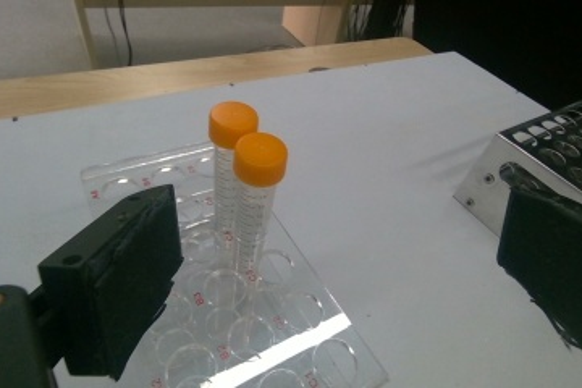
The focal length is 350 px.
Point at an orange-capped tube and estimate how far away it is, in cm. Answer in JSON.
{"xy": [261, 157], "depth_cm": 13.3}
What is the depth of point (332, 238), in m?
0.267
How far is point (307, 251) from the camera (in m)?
0.255
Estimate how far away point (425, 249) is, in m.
0.275
